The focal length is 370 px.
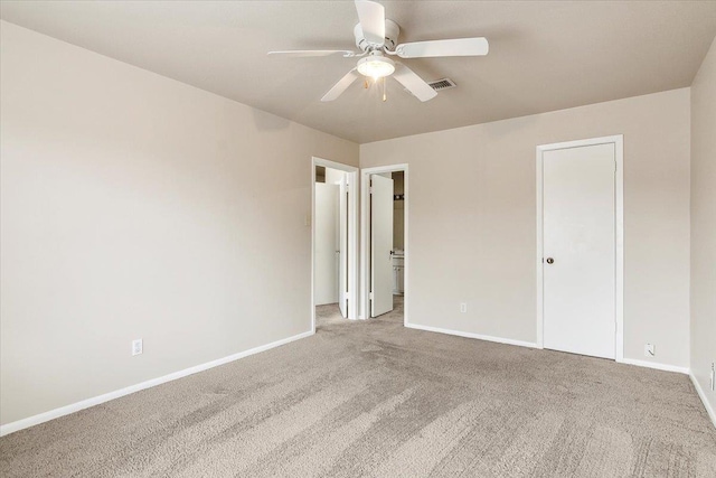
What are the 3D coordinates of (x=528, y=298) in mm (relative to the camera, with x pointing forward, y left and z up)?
(4047, -1849, -642)

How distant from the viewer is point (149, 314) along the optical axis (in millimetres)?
2984

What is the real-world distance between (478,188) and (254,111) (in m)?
2.63

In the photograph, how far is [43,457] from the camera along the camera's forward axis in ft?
6.72

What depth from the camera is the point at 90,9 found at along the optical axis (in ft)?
7.07

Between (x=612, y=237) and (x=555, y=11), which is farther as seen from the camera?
(x=612, y=237)

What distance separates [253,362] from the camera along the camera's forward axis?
3568 millimetres

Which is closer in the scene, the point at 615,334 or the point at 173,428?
the point at 173,428

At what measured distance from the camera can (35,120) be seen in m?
2.39

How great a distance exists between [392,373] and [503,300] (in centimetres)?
170

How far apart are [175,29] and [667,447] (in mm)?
3863

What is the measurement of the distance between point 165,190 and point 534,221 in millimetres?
3609

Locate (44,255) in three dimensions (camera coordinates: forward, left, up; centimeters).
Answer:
(243, 204, -11)

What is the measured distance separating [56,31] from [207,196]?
1.49 m

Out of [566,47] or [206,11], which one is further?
[566,47]

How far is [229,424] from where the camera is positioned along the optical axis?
7.83ft

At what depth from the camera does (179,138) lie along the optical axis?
318cm

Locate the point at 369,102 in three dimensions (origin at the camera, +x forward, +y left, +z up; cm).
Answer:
(362, -11, 132)

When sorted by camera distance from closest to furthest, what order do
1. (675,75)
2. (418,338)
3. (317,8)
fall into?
(317,8), (675,75), (418,338)

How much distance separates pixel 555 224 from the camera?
3.90 metres

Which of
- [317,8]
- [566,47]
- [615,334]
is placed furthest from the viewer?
[615,334]

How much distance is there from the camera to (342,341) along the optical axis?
4.22 meters

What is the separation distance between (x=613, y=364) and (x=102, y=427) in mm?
4155
